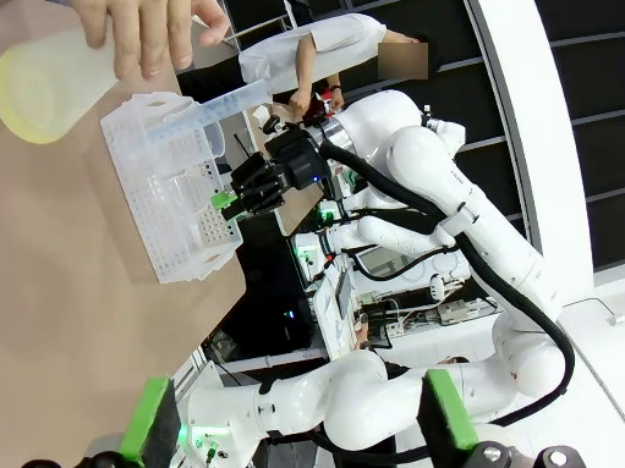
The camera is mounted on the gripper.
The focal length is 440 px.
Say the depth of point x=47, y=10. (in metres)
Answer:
0.50 m.
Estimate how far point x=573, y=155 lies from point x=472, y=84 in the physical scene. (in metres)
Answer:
1.38 m.
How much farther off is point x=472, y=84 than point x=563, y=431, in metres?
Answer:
2.07 m.
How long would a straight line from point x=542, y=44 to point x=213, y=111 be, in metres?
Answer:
4.61 m.
